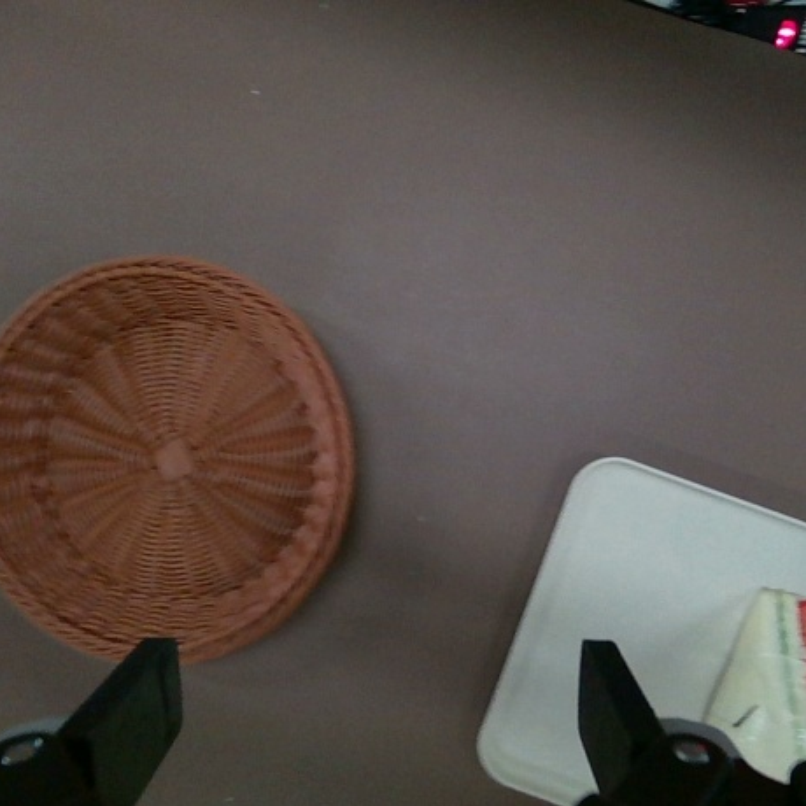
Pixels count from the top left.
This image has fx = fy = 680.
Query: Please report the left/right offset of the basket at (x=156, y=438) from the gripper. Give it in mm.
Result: Left by 205 millimeters
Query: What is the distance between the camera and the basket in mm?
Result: 533 millimeters
